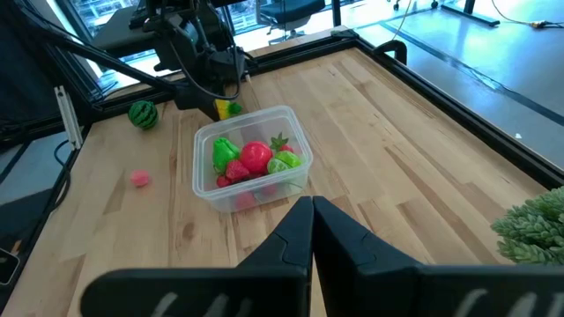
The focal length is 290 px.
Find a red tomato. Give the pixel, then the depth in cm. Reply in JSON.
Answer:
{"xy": [256, 158], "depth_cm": 43.9}

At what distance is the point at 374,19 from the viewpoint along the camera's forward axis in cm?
332.1

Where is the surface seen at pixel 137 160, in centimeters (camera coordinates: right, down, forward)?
(-28.8, 0.4, 55.3)

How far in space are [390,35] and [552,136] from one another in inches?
71.71

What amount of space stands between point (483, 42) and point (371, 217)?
290.8 centimetres

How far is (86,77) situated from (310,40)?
60.7 centimetres

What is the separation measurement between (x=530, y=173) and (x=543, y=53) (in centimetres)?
262.9

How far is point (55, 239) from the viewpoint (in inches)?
17.23

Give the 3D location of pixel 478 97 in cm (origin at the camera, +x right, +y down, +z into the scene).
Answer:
(134.5, -42.7, 197.1)

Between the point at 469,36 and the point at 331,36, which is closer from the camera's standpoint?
the point at 331,36

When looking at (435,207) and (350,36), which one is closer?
(435,207)

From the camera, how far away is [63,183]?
1.781 feet

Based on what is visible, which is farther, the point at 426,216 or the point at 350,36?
the point at 350,36

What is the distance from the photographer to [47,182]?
55.1 centimetres

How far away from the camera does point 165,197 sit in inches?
18.38

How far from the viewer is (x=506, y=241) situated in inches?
9.54

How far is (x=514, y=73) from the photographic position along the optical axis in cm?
208.7

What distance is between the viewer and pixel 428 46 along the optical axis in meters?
2.642
